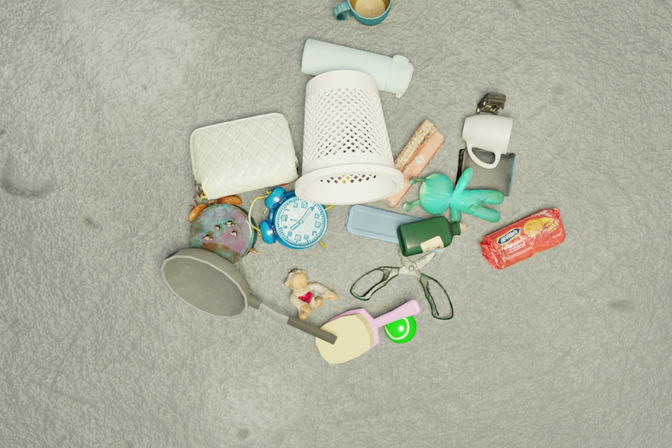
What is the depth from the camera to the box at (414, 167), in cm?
113.9
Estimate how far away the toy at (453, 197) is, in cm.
112.7
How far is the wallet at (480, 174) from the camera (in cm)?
115.8
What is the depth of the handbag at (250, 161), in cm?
109.0
